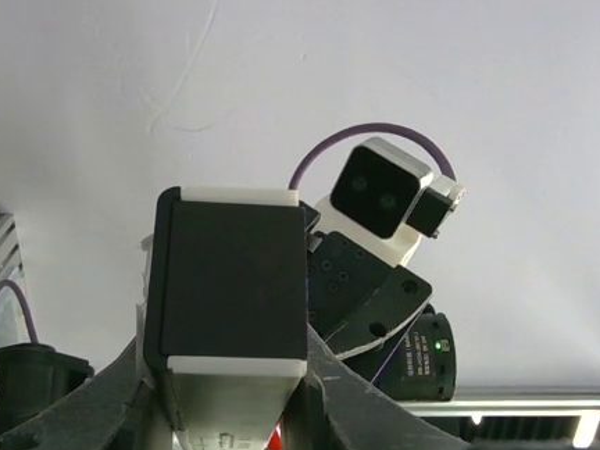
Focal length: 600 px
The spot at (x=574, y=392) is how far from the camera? About 938 mm from the camera.
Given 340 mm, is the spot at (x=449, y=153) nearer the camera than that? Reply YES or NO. NO
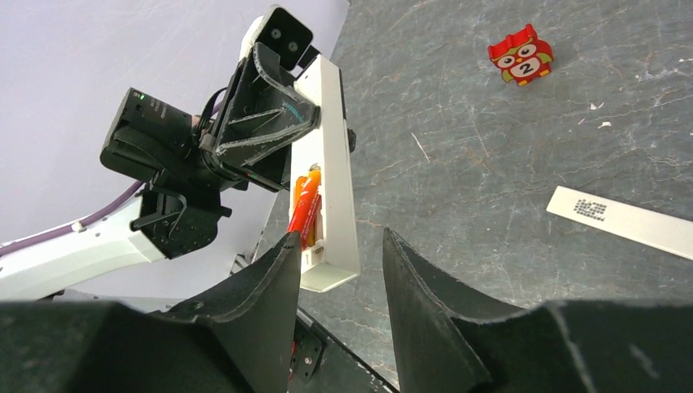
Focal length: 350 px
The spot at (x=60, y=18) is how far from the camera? About 599 mm from the camera.
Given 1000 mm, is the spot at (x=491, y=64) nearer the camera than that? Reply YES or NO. YES
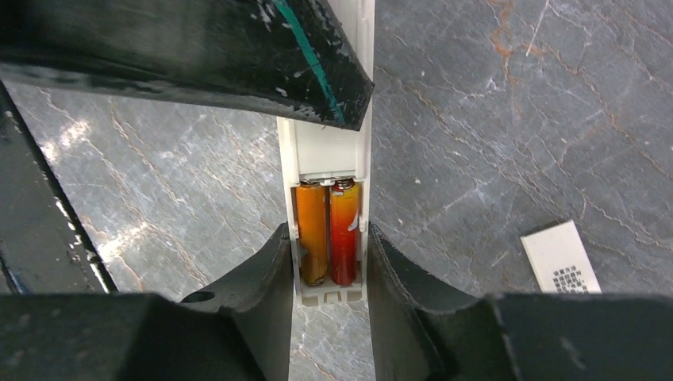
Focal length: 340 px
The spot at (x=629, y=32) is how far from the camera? About 182 mm from the camera.
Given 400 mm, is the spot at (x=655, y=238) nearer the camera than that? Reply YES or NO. YES
